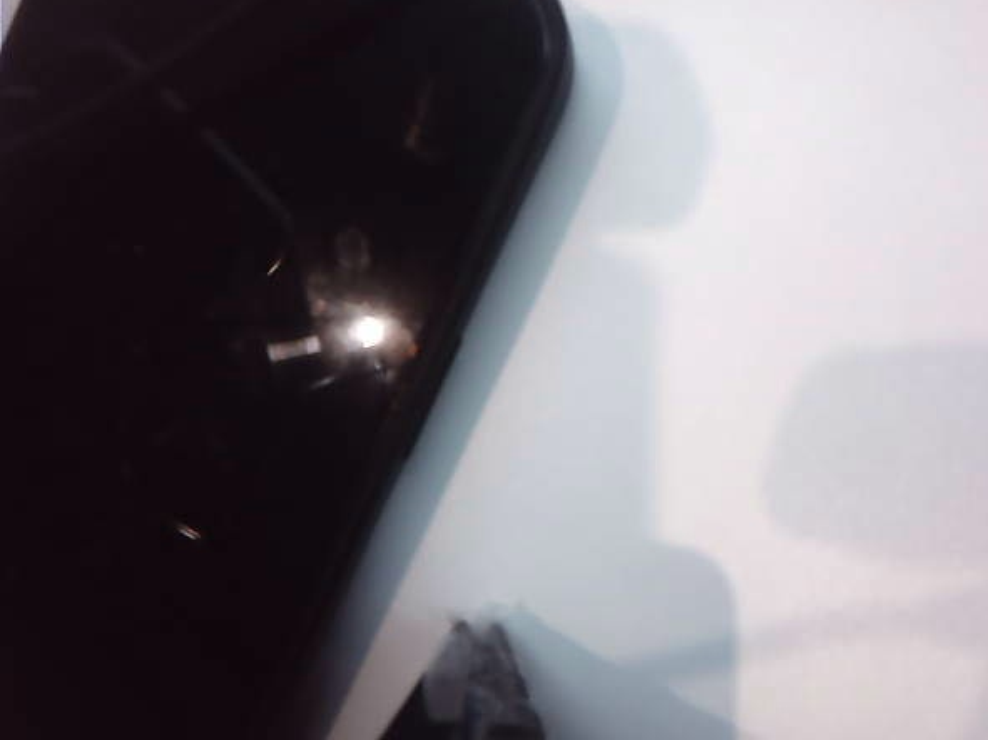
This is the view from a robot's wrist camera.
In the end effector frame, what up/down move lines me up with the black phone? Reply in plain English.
Around 4.9 centimetres up, I think.
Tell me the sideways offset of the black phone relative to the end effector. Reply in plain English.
Maybe 3.0 centimetres to the left.
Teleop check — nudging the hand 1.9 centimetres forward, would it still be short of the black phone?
yep
